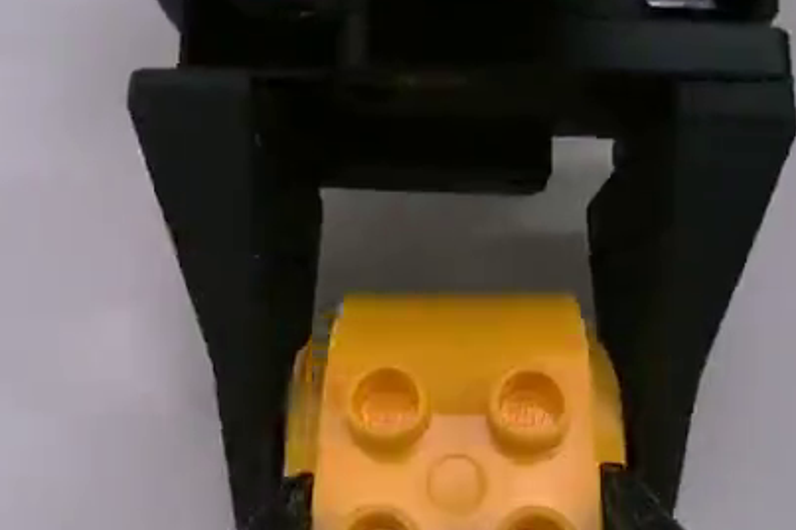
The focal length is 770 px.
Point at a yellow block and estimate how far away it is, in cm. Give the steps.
Location: (453, 420)
Edges: (315, 497), (599, 497)
Apparent span = 599 - 315 = 284 px
Real span ≈ 3.2 cm
Depth = focal length * real span / apparent span = 770 * 3.2 / 284 = 8.7 cm
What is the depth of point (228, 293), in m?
0.118
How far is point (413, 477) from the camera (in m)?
0.086
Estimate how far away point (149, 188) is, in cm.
20.2
